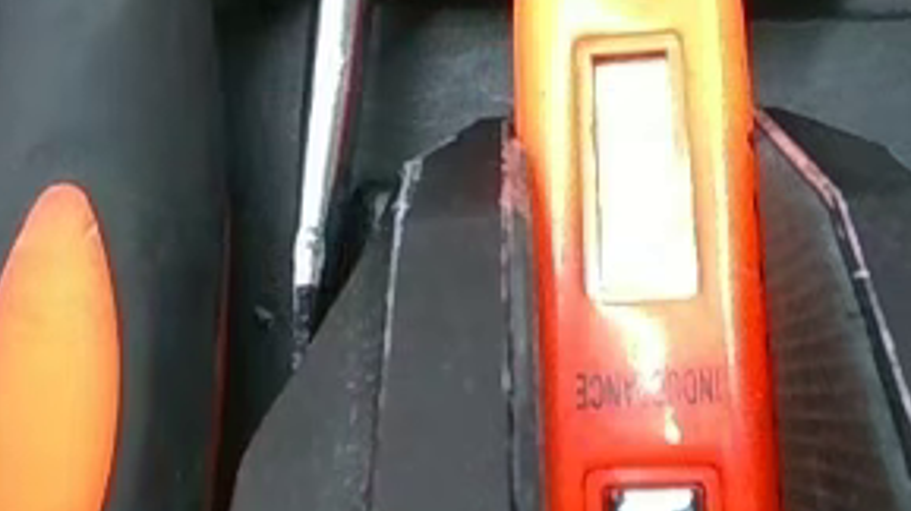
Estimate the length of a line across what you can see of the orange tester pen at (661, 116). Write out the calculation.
True size ≈ 1.8 cm
Endpoints: (514, 124), (756, 112)
Size in pixels = √((756 - 514)² + (124 - 112)²) = 242 px
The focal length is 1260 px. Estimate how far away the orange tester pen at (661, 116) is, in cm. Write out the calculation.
Depth = focal length × true size / size in pixels = 1260 × 1.8 / 242 = 9.4 cm
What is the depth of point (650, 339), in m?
0.083
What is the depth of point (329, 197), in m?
0.111
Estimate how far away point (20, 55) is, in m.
0.102
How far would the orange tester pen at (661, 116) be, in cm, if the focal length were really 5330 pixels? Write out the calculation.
Depth = focal length × true size / size in pixels = 5330 × 1.8 / 242 = 39.6 cm
